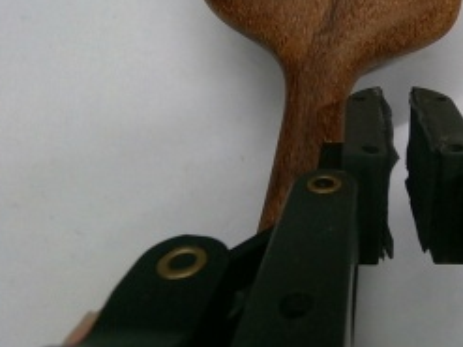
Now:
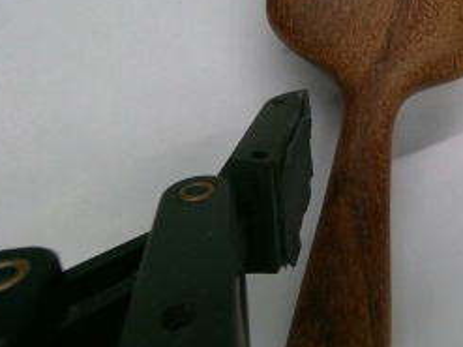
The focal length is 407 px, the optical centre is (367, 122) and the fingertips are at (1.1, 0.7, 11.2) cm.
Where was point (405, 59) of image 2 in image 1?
[354, 27]
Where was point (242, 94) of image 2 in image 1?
[187, 79]
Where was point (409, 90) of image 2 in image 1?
[362, 64]
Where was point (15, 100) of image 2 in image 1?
out of view
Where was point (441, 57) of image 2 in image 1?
[398, 23]
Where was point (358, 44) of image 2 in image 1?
[299, 13]
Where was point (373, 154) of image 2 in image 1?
[319, 139]
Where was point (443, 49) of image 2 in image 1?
[400, 14]
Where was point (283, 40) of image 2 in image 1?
[217, 13]
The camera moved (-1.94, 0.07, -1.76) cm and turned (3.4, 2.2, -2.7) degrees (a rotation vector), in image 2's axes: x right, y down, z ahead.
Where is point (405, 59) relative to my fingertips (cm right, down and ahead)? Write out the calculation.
Match in image 1: (354, 27)
Lens distortion: small
Without the rotation = (354, 27) rotated by (-3.4, -2.2, 2.7) degrees = (342, 51)
Disparity in x = 342 − 405 = -63 px
Pixels from centre = 342 − 367 = -25 px
Depth = (focal length × move right − pixels from centre × move ahead) / disparity = (407 × (-1.94) − (-25) × (-1.76)) / (-63) = (-789.58 − 44) / (-63) = -833.58 / (-63) = 13.2 cm
Right of the camera = (x − centre x) × depth / focal length = (405 − 367) × 13.2 / 407 = 1.2 cm
Down from the camera = (y − centre y) × depth / focal length = (59 − 122) × 13.2 / 407 = -2.0 cm
From the fingertips = (right, down, depth) − fingertips = (1.2, -2.0, 13.2) − (1.1, 0.7, 11.2) = (0.1, -2.7, 2.0) cm
Would the fingertips close on that exact spot? no
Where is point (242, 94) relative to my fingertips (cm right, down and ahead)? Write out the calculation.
Match in image 1: (187, 79)
Lens distortion: small
Without the rotation = (187, 79) rotated by (-3.4, -2.2, 2.7) degrees = (171, 94)
Disparity in x = 171 − 242 = -71 px
Pixels from centre = 171 − 367 = -196 px
Depth = (focal length × move right − pixels from centre × move ahead) / disparity = (407 × (-1.94) − (-196) × (-1.76)) / (-71) = (-789.58 − 344.96) / (-71) = -1134.54 / (-71) = 16.0 cm
Right of the camera = (x − centre x) × depth / focal length = (242 − 367) × 16.0 / 407 = -4.9 cm
Down from the camera = (y − centre y) × depth / focal length = (94 − 122) × 16.0 / 407 = -1.1 cm
From the fingertips = (right, down, depth) − fingertips = (-4.9, -1.1, 16.0) − (1.1, 0.7, 11.2) = (-6.0, -1.8, 4.8) cm
Would the fingertips close on that exact spot? no
